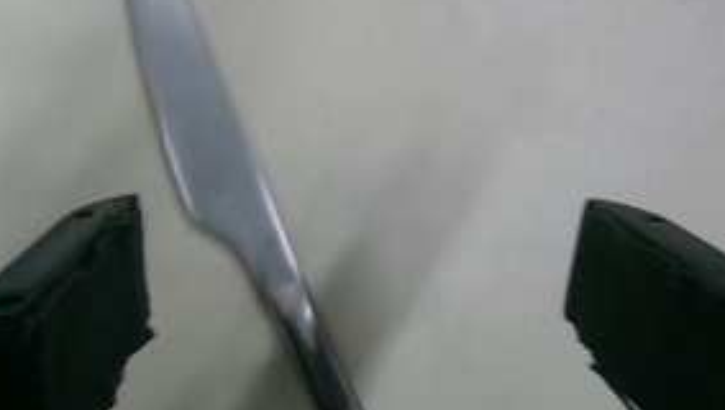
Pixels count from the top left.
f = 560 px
Prompt: Give the depth of the metal table knife at (239, 193) relative to the camera.
Response: 151 millimeters.

Prompt: The spot at pixel (275, 98) is how far from the camera?
Response: 157 millimeters.

Prompt: the depth at the spot at pixel (505, 178)?
Response: 170 millimeters.

